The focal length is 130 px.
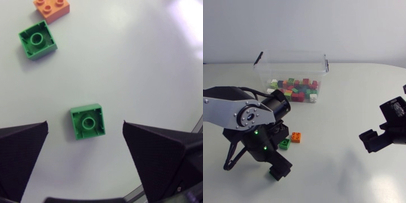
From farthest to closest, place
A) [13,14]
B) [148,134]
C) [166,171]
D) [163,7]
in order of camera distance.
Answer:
[163,7] → [13,14] → [148,134] → [166,171]

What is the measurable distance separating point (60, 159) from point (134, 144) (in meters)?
0.110

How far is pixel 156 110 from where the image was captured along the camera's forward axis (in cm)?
17.2

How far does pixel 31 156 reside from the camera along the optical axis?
7.6 centimetres

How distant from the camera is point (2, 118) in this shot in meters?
0.126

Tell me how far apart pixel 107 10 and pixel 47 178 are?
24.8 cm

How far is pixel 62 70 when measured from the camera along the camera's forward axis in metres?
0.135

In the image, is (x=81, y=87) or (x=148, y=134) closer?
(x=148, y=134)

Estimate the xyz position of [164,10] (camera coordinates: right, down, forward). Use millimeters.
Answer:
(112, -145, 152)

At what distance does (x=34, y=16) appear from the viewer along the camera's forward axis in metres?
0.114

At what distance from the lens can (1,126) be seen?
0.127m

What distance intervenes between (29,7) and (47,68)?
0.290ft

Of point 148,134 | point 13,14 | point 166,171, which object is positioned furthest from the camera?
point 13,14

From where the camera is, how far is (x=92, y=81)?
144 millimetres

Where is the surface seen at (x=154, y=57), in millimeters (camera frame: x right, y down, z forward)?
(75, -58, 159)

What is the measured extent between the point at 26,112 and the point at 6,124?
0.119 feet

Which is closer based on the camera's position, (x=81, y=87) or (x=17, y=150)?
(x=17, y=150)

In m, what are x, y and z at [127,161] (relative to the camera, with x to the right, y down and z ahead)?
(0.041, 0.090, 0.176)

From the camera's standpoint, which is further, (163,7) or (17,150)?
(163,7)

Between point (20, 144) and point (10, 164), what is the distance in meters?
0.015

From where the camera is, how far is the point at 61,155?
5.95 inches

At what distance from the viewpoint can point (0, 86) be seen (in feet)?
0.391

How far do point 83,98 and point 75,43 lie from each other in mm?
65
